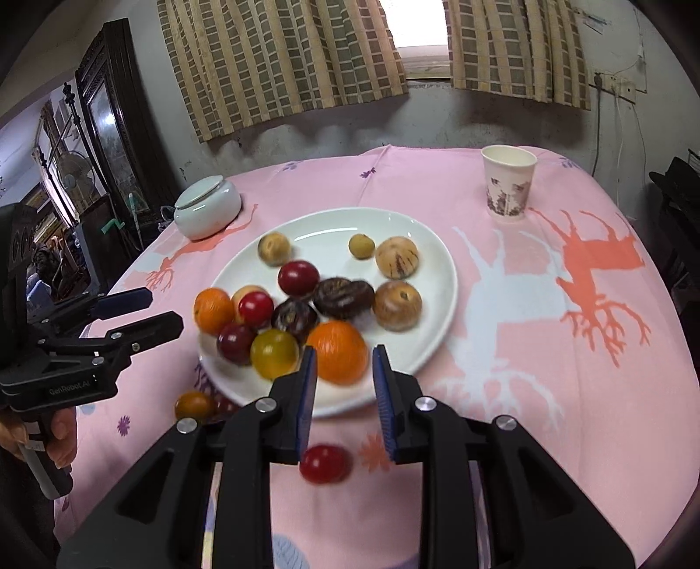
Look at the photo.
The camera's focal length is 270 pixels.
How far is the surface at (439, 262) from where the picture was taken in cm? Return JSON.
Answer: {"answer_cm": 24.1}
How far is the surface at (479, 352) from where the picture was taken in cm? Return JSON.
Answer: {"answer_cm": 19.4}
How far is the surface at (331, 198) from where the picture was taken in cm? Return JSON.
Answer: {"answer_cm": 41.2}
